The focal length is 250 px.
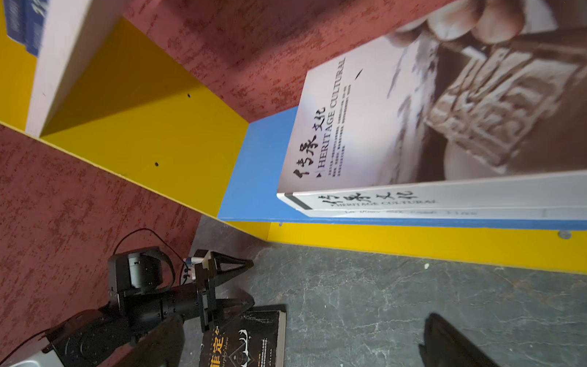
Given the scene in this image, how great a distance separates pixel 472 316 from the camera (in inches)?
11.17

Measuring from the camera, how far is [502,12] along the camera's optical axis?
0.19 metres

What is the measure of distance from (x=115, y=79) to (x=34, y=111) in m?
0.15

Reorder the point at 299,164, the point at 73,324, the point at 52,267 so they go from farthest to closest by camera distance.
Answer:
the point at 52,267 → the point at 73,324 → the point at 299,164

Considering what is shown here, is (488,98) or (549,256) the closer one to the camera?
(488,98)

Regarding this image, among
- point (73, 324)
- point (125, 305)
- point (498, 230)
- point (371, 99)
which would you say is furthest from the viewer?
point (125, 305)

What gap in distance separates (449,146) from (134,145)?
39.3 centimetres

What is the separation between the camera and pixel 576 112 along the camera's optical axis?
0.14 meters

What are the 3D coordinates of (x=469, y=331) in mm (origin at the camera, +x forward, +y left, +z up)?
(280, -209, -162)

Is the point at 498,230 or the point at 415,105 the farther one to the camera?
the point at 498,230

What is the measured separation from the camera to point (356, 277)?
0.39 meters

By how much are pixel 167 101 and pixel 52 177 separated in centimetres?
41.2

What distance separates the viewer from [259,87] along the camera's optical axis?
0.55 metres

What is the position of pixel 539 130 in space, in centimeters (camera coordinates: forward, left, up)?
(14.3, -14.6, 2.9)

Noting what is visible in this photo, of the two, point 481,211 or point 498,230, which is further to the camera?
point 498,230

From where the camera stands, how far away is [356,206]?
0.24m

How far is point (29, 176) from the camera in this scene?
556mm

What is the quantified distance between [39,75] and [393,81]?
27.2 centimetres

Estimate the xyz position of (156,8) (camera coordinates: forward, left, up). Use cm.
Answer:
(43.5, 23.4, 27.8)

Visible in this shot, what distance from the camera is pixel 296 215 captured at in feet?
1.10

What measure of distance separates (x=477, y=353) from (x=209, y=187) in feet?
1.43

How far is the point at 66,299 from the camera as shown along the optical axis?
1.874ft

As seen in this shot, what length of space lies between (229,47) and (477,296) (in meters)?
0.54
